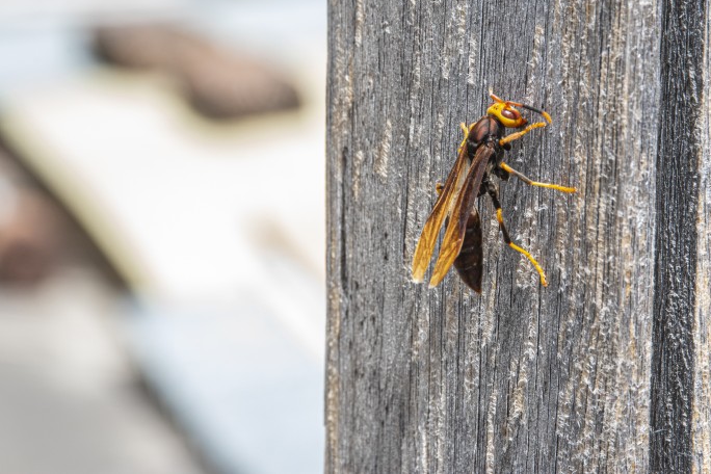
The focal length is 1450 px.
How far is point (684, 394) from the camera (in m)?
0.156
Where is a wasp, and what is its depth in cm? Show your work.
Position in the image: (468, 191)
Edges: (437, 285), (516, 102)
Size in pixels = sqrt((516 - 437)^2 + (285 - 102)^2) = 199 px
Physical size: about 2.4 cm
Depth = focal length * physical size / size in pixels = 1450 * 2.4 / 199 = 17.5 cm
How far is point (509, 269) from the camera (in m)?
0.165
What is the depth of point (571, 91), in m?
0.155
